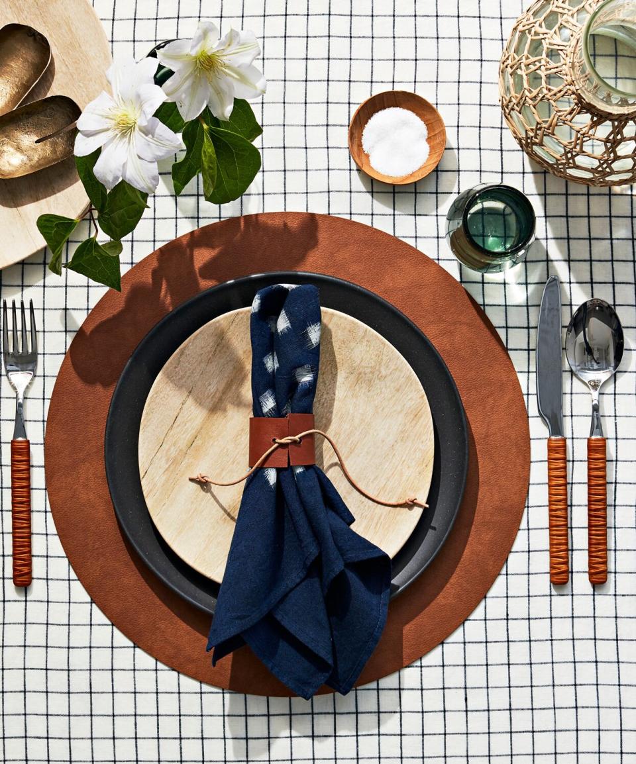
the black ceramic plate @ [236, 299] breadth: 27 cm
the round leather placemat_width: 38 cm
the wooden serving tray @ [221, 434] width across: 22 cm
